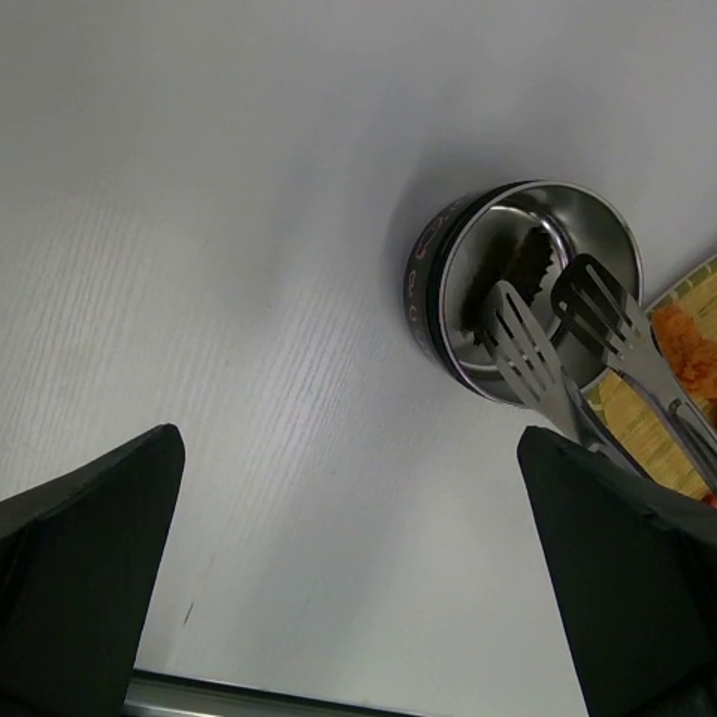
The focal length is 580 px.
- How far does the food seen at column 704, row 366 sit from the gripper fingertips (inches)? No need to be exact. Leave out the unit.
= 12
